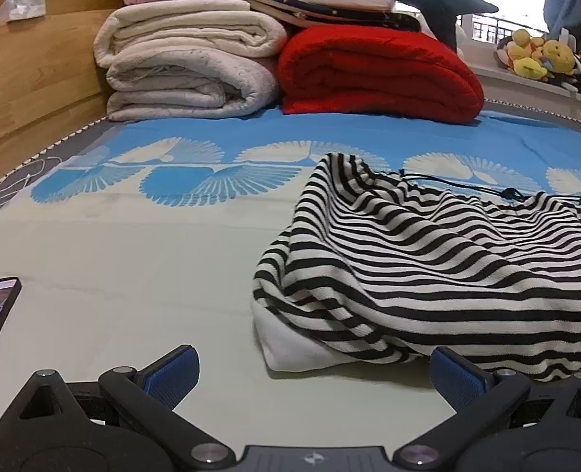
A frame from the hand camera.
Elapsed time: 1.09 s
the spot at pixel <120, 148> or the black-and-white striped garment @ <470, 273> nearer to camera
=> The black-and-white striped garment @ <470, 273>
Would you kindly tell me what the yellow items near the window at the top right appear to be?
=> Plush toys
Between the black-and-white striped garment @ <470, 273> and the spot at pixel <229, 365>, how far is it, in cm? Write numbers in words.
=> Twenty centimetres
From where this photo was taken, how far away is the red blanket @ <379, 74>, in cm? Write numbers in words.
=> Eighty-six centimetres
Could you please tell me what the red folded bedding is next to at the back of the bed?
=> It is next to a stack of whitish folded quilts.
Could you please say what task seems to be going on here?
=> The gripper seems to be about to handle or fold the striped cloth item.
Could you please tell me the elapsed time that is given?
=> 1.09 s
